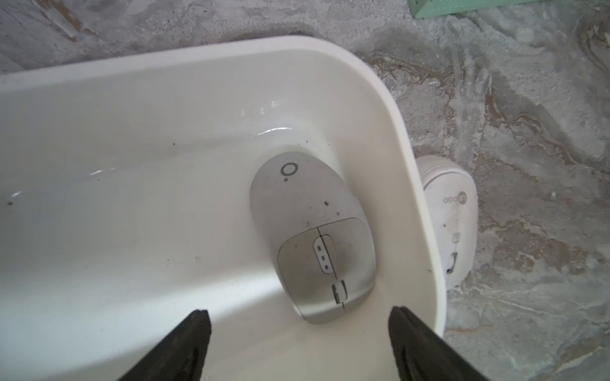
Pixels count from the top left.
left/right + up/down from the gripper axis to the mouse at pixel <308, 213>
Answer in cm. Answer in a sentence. Move the gripper 0.5 cm right and 2.4 cm up.
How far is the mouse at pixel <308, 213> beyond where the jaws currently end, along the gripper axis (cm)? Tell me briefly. Looks like 4.3 cm.
